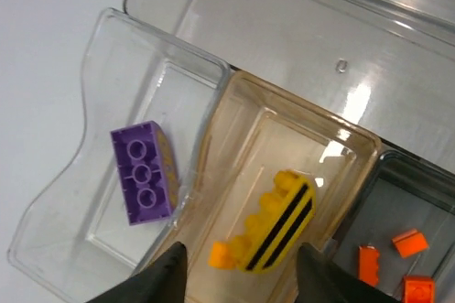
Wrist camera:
From the fingertips, how far forward (along the gripper axis) is the thin purple lego, in centimeters?
Answer: 9.2 cm.
I need to line up with the thin purple lego. How far sideways, in centimeters?
Answer: 6.3 cm left.
